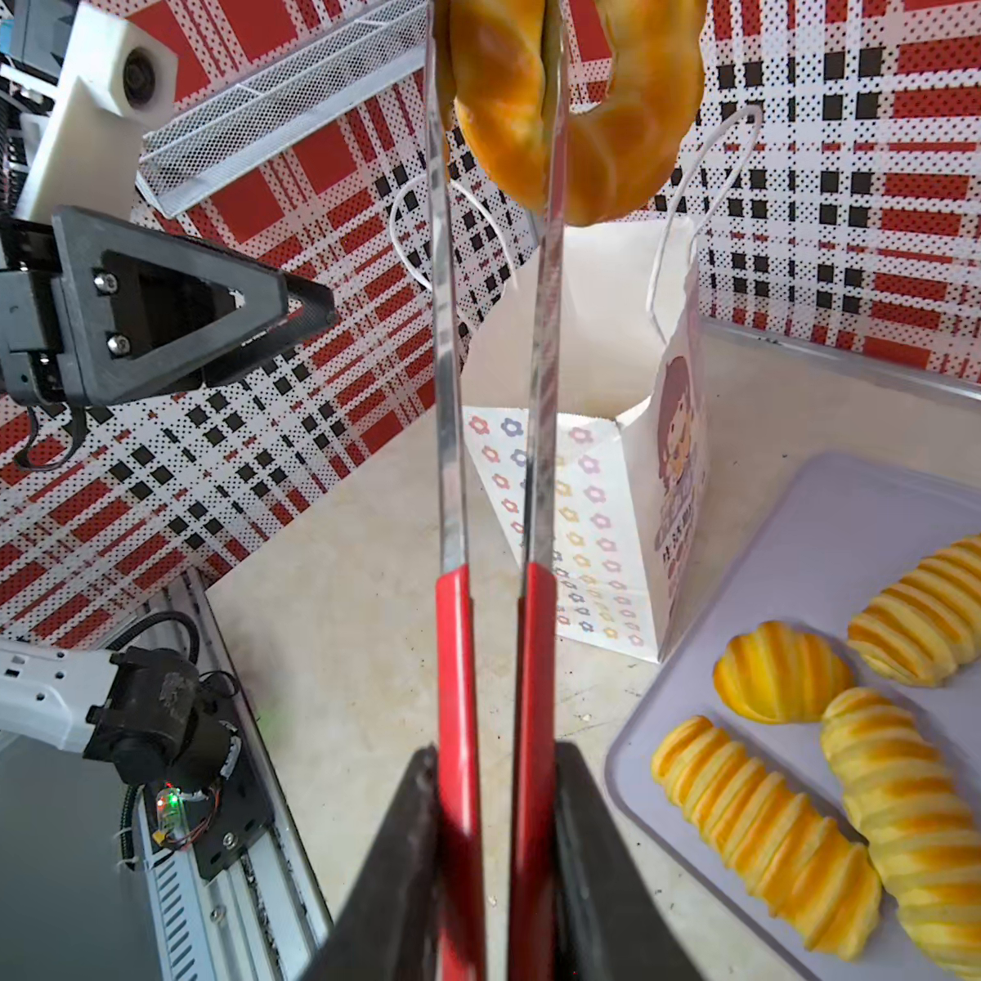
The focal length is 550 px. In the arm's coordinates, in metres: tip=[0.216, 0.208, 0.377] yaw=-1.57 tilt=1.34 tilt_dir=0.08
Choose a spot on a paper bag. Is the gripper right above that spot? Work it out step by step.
Paper bag: pixel (629, 427)
Spot straight below the gripper: (489, 793)
Error right in the picture ≈ 0.050 m
Error up in the picture ≈ 0.207 m
Picture right, in the arm's axes = (cos(yaw), sin(yaw)) = (cos(-1.57), sin(-1.57)) = (0.001, -1.000)
Picture up, in the arm's axes = (-sin(yaw), cos(yaw)) = (1.000, 0.001)
Move = error right · picture right + error up · picture up = 0.050 · (0.001, -1.000) + 0.207 · (1.000, 0.001) = (0.207, -0.050) m
New position = tip + move = (0.216, 0.208) + (0.207, -0.050) = (0.423, 0.158) m
Distance to move = √(0.207² + (-0.050)²) = 0.213 m
Lined up (within 0.02 m)? 0.213 ≥ 0.02, so no
